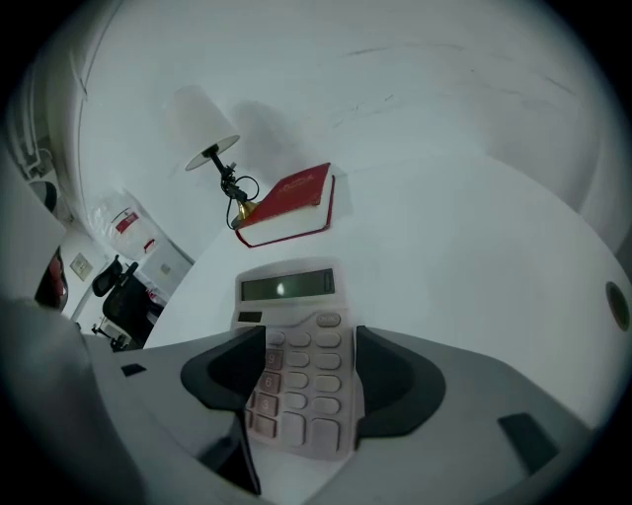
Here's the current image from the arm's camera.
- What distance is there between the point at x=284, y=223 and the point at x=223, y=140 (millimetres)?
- About 242 mm apart.
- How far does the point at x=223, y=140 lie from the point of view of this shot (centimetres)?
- 24.7 cm.
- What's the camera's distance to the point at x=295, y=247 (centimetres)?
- Estimated at 24.3 cm.
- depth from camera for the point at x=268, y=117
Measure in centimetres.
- It's 31.4 cm away.
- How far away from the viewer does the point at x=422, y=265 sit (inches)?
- Somewhere near 5.5 in.
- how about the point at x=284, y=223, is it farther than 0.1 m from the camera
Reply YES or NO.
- YES
